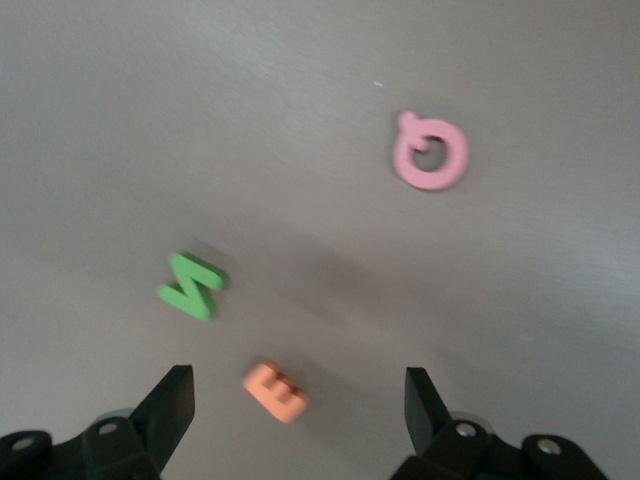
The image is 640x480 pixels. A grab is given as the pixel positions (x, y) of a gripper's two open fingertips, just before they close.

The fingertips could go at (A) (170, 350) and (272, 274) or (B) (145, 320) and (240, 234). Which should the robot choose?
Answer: B

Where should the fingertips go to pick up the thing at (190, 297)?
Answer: [[171, 339], [222, 227]]

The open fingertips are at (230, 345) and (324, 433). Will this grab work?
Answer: Yes

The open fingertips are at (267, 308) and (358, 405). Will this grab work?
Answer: No

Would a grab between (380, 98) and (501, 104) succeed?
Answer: No

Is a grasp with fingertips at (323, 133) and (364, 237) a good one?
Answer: No

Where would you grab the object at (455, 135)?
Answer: [[389, 98], [462, 202]]

